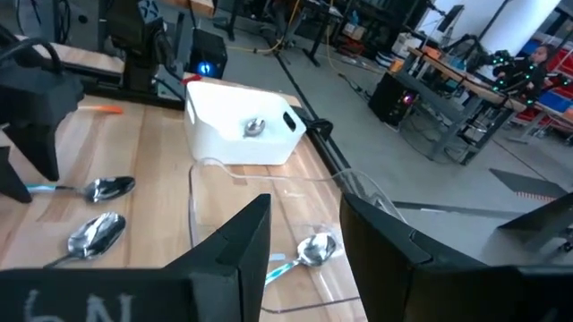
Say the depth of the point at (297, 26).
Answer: The distance from the camera to the point at (297, 26) is 177.0 in.
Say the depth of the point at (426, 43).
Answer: The distance from the camera to the point at (426, 43) is 145.3 in.
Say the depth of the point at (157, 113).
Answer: The distance from the camera to the point at (157, 113) is 21.4 in.
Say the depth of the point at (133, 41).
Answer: The distance from the camera to the point at (133, 41) is 18.2 in.
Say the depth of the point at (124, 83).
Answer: The distance from the camera to the point at (124, 83) is 21.0 in.
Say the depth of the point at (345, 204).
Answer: The distance from the camera to the point at (345, 204) is 4.0 in.
